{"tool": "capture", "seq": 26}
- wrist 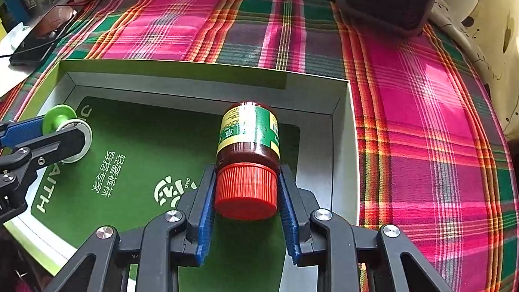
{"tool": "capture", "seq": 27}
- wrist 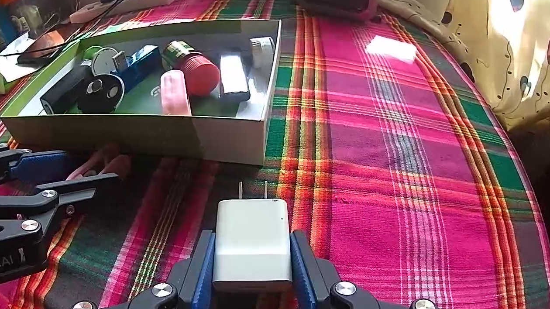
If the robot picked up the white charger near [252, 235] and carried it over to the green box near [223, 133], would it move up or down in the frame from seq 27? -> up
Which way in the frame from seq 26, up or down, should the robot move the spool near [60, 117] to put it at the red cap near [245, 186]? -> down
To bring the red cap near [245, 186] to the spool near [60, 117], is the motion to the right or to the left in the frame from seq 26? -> left
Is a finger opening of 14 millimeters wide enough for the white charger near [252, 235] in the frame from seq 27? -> no
